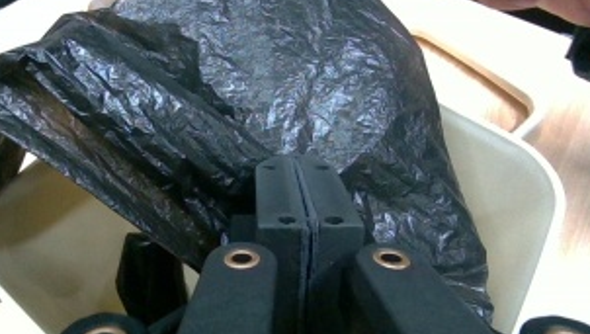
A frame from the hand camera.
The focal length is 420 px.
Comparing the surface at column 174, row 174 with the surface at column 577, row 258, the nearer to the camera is the surface at column 174, row 174.
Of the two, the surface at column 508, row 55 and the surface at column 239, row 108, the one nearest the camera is the surface at column 239, row 108.
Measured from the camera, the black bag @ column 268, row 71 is 140 mm away.
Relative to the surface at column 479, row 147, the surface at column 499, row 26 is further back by 283 mm.
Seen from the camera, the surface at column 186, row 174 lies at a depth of 102 mm.
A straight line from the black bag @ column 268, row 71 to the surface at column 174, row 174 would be 55 mm long.
